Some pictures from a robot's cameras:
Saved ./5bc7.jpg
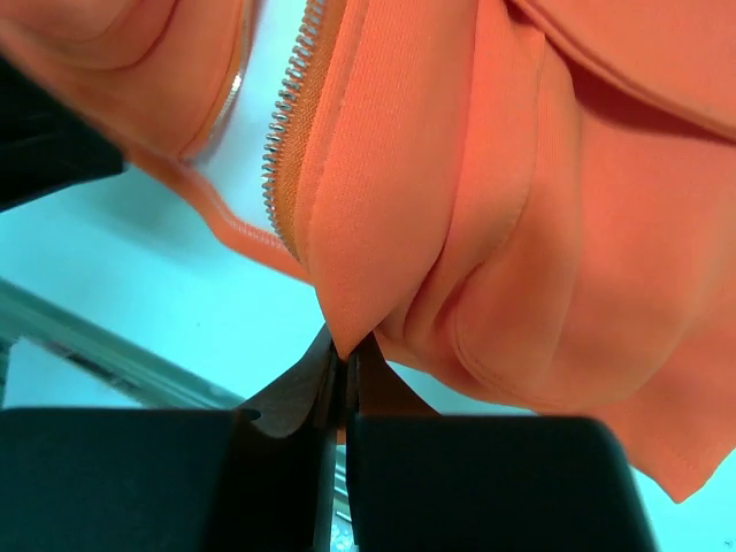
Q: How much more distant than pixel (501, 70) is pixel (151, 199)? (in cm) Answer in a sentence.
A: It's 12.9 cm deeper.
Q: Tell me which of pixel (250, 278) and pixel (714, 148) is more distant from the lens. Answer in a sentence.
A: Pixel (250, 278) lies farther out.
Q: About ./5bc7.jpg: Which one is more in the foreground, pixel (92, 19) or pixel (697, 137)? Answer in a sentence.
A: Pretty sure it's pixel (697, 137).
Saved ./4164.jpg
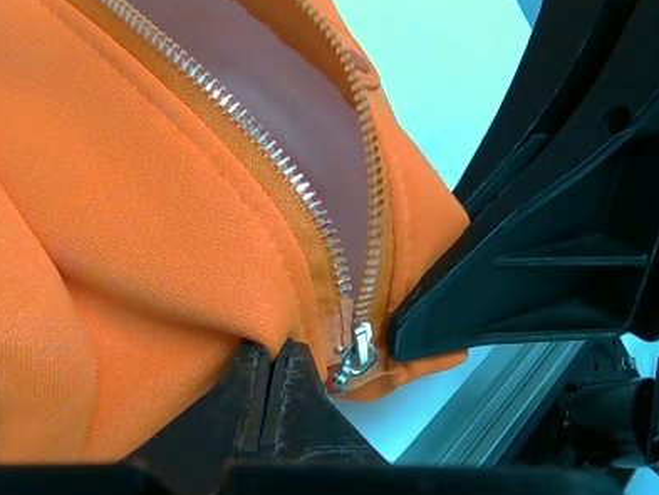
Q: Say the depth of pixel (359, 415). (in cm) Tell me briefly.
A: Roughly 39.3 cm.
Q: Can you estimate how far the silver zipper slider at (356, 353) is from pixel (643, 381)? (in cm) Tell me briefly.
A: About 37.8 cm, straight-line.
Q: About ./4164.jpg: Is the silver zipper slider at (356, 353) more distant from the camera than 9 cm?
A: Yes.
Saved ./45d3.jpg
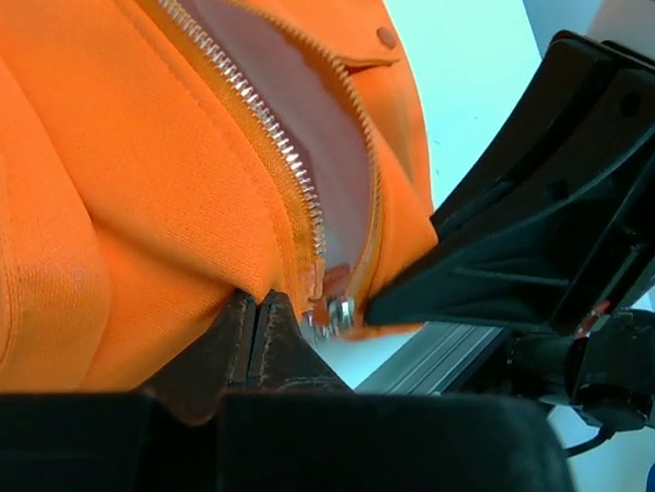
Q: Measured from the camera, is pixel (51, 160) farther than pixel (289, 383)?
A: Yes.
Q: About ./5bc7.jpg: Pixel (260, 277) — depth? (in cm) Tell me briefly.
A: Roughly 28.1 cm.
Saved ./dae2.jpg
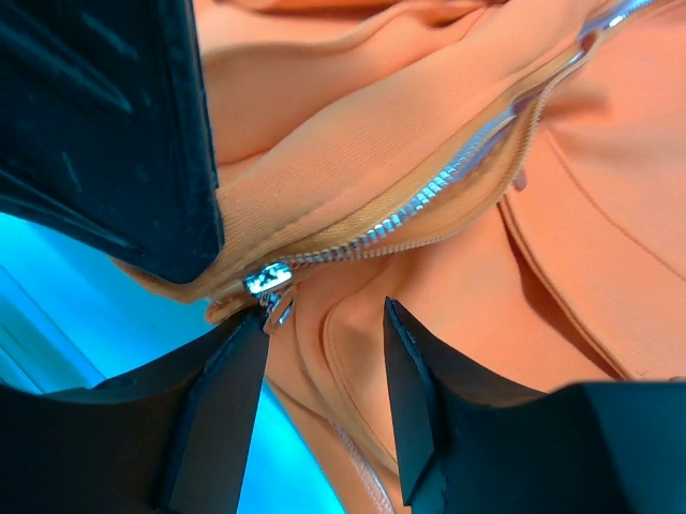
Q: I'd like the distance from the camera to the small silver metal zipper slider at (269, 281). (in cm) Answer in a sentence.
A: It's 10.8 cm away.
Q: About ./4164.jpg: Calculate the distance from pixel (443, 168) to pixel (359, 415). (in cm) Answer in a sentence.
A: The distance is about 19.8 cm.
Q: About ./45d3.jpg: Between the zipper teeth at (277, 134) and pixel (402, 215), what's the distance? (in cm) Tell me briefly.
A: Approximately 6.2 cm.
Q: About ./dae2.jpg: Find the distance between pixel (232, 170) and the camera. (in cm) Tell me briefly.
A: 12.6 cm, roughly.
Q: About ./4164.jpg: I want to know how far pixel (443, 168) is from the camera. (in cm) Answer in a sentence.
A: I'd say 49.3 cm.
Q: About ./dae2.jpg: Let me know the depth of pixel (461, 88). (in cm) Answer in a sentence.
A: It's 13.6 cm away.
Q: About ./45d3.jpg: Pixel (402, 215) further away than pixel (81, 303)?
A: Yes.
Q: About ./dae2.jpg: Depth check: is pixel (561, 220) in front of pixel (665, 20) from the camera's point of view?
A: Yes.
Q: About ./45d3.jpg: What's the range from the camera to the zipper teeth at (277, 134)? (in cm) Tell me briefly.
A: 14.2 cm from the camera.
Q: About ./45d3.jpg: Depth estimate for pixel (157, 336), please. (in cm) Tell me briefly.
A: 14.1 cm or so.
